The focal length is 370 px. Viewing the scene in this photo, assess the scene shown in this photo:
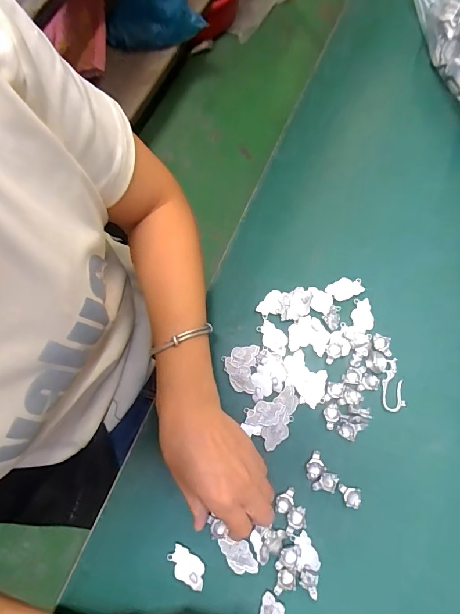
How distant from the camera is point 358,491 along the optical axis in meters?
0.338

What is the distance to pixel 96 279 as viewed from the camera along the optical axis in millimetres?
276

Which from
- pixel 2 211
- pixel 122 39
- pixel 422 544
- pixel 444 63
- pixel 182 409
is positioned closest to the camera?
pixel 2 211

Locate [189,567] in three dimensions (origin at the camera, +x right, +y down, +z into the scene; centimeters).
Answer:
(-3.5, 22.5, 32.5)

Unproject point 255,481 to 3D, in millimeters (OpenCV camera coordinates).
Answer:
(20, 139, 299)

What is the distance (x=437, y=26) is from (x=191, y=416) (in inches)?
21.63

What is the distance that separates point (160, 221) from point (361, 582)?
363 mm

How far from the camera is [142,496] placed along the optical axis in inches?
13.59

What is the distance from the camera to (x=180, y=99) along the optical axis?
4.513 feet

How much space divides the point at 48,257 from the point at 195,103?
1.348 metres

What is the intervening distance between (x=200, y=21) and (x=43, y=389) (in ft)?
3.937

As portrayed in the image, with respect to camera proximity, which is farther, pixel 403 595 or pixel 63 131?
pixel 403 595

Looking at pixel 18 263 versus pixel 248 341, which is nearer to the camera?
pixel 18 263

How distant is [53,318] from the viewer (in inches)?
9.72

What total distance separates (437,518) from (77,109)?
435 millimetres

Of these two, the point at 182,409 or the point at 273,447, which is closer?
the point at 182,409

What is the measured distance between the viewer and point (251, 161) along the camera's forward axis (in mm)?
1372

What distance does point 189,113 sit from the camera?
54.55 inches

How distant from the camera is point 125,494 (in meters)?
0.347

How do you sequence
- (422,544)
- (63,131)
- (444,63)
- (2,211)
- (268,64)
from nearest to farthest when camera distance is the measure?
(2,211) → (63,131) → (422,544) → (444,63) → (268,64)

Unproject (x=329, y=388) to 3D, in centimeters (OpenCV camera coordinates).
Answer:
(9.7, 7.9, 36.4)

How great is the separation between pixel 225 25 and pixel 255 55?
0.139 m

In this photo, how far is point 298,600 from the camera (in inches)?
12.48
